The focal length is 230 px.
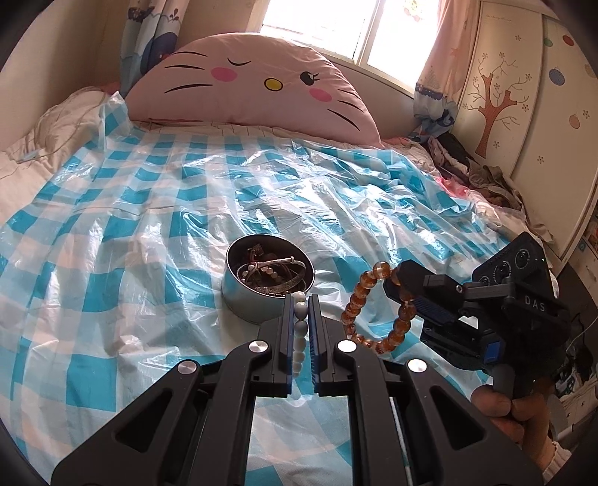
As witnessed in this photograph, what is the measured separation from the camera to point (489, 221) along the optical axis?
2.056 feet

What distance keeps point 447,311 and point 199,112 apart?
0.91 meters

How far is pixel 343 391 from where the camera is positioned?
6.4cm

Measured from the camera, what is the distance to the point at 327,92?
80.4 centimetres

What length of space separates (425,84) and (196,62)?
124.7 centimetres

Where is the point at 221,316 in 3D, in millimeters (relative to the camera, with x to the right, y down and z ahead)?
(-77, 74, 217)

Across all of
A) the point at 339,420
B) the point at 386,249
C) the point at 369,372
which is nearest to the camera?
the point at 369,372

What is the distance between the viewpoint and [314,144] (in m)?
0.77

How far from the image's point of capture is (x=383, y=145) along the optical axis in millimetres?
992

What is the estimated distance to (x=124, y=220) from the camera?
0.892ft

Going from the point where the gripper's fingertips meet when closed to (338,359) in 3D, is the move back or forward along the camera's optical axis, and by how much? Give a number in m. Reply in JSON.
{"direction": "back", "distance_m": 0.058}

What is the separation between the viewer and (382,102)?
1.12 meters

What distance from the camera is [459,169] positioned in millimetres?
1060

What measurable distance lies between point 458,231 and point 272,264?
1.695ft

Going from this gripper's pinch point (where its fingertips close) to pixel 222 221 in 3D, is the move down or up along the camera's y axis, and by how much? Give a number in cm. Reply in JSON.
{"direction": "up", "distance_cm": 6.8}

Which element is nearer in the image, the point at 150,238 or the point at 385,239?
the point at 150,238

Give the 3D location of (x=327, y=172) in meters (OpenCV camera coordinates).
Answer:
(0.087, -0.200, 0.629)

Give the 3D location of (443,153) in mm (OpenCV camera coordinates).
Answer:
(905, -557, 1144)

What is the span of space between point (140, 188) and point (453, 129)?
1.97m

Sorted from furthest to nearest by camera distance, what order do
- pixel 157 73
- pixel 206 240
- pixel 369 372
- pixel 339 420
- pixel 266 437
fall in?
pixel 157 73, pixel 206 240, pixel 339 420, pixel 266 437, pixel 369 372

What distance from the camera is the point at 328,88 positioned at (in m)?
0.81

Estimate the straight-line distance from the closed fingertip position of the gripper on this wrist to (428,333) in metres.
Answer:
0.11

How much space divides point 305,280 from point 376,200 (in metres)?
0.38

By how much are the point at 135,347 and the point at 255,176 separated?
0.45m

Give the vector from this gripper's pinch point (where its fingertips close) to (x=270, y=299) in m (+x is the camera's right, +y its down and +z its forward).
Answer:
(-0.024, 0.017, 0.079)

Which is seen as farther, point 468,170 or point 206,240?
point 468,170

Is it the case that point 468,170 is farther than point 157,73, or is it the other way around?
point 468,170
